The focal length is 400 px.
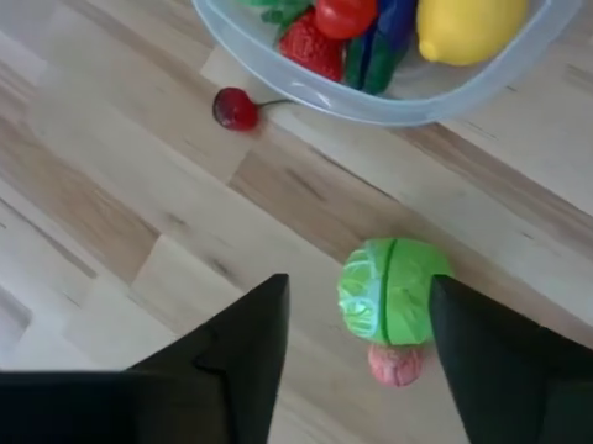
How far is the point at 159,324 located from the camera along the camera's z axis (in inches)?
9.17

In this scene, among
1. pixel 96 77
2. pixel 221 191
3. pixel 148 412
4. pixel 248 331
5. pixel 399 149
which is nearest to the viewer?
pixel 148 412

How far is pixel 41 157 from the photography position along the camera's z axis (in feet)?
0.832

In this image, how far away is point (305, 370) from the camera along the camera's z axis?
211 millimetres

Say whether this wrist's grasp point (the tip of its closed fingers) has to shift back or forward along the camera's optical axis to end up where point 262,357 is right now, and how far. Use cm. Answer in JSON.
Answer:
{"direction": "back", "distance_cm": 3.2}

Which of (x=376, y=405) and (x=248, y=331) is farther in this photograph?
(x=376, y=405)

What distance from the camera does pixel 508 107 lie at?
0.186 m

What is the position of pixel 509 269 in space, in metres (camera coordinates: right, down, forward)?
(0.104, 0.023, 0.186)

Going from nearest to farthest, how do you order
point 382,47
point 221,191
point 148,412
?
point 148,412
point 382,47
point 221,191

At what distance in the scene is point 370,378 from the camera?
20.3 centimetres

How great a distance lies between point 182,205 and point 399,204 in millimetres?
119

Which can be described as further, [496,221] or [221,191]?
[221,191]

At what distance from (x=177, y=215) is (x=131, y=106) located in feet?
0.226

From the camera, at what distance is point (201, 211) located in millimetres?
227

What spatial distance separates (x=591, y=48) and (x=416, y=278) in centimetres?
14.0

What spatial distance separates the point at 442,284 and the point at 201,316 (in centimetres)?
16.1

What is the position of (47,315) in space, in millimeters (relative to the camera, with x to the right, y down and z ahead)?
(-149, 56, 252)

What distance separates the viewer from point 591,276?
0.177 m

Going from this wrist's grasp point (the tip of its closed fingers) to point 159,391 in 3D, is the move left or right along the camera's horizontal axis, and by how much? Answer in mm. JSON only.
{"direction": "left", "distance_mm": 33}

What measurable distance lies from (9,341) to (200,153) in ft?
0.554

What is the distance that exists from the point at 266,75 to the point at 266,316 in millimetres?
155

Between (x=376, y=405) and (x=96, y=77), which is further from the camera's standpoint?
(x=96, y=77)

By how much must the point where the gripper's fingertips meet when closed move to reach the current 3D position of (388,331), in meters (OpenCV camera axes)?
(0.019, 0.026, 0.058)

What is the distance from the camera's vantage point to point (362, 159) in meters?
0.204

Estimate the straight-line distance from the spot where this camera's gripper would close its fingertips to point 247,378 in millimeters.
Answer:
49

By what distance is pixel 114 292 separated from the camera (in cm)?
24.0

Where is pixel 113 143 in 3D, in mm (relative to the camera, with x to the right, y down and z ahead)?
(-105, -45, 241)
